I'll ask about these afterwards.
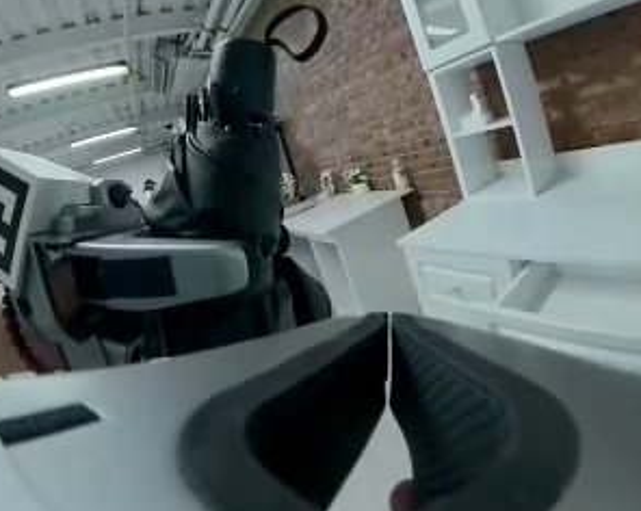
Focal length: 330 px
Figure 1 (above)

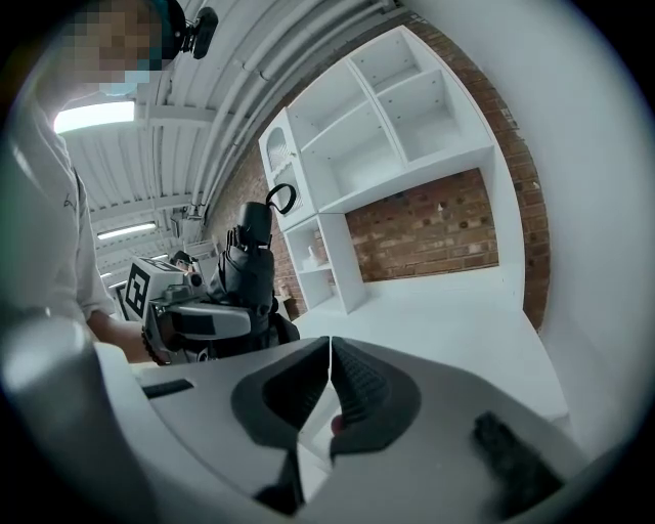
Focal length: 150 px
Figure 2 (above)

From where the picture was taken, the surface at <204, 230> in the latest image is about 3.6 meters away.
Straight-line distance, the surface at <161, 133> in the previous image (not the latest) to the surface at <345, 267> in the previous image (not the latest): 4.2 meters.
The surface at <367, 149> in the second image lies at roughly 0.7 meters from the camera.
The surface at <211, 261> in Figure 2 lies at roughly 2.3 meters from the camera.
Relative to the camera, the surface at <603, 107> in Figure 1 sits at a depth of 0.8 meters.
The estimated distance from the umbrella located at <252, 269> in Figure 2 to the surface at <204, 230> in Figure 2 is 4.9 meters.
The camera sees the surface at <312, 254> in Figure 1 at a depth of 2.0 meters.
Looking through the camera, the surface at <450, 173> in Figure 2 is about 0.5 meters away.
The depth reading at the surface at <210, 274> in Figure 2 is 2.2 meters.
